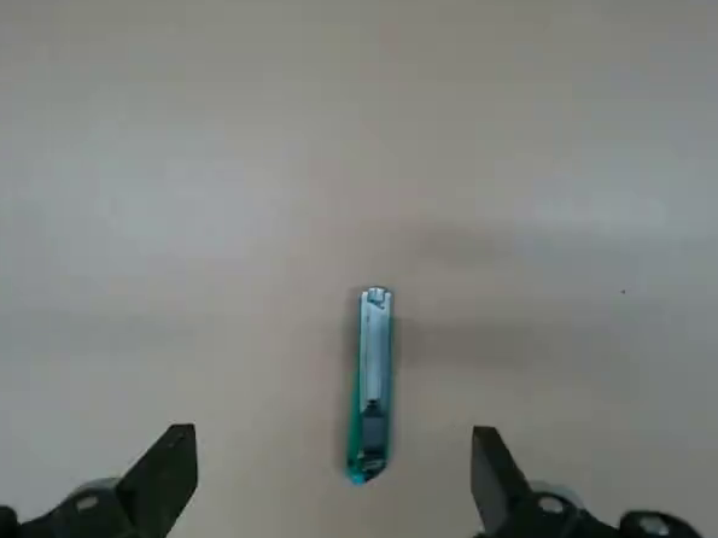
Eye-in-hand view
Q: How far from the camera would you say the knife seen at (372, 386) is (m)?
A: 0.38
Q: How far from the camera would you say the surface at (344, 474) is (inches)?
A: 16
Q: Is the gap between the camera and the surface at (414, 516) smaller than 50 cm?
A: yes
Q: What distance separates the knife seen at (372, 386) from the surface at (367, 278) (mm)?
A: 89
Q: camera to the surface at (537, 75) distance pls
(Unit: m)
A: 0.37
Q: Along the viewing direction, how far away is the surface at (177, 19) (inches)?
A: 14
